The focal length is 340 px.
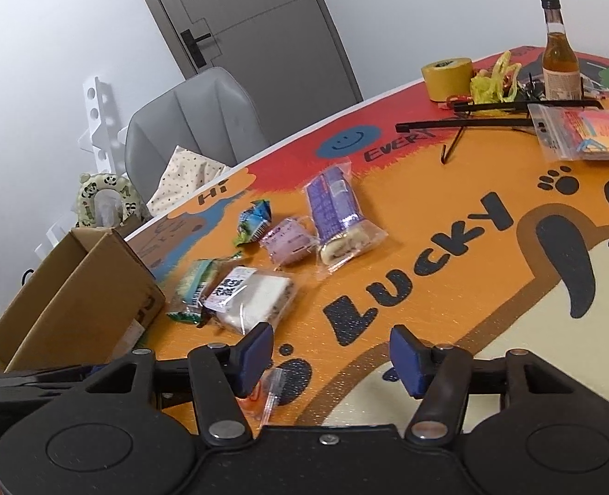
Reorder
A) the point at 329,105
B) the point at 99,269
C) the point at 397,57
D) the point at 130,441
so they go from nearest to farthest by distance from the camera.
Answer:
the point at 130,441 → the point at 99,269 → the point at 397,57 → the point at 329,105

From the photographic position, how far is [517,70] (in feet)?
1.110

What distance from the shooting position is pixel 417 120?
429 millimetres

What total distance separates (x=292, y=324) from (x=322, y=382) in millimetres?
59

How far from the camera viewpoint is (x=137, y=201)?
1.626 m

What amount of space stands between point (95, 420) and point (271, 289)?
0.678 feet

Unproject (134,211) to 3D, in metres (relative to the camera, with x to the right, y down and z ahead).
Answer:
(-0.879, -0.183, 1.630)

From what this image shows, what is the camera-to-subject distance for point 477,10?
2.273 ft

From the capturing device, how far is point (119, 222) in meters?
1.654

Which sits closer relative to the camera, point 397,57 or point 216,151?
point 216,151

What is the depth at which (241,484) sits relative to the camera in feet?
0.145

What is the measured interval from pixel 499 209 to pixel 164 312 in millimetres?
333

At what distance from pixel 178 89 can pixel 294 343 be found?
107.2cm

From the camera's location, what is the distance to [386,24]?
119.3 centimetres

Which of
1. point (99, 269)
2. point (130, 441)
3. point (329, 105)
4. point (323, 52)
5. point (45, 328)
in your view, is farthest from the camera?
point (329, 105)

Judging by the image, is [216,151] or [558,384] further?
[216,151]

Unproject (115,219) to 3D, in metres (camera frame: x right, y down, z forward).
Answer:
(-1.011, -0.150, 1.644)

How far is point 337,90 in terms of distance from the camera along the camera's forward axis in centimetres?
192.3

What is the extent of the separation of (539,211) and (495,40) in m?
0.790

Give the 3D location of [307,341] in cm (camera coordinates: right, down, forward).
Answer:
(0.1, 6.6, 23.7)

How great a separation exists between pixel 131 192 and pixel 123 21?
0.960 m

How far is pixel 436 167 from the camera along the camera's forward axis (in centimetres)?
32.9
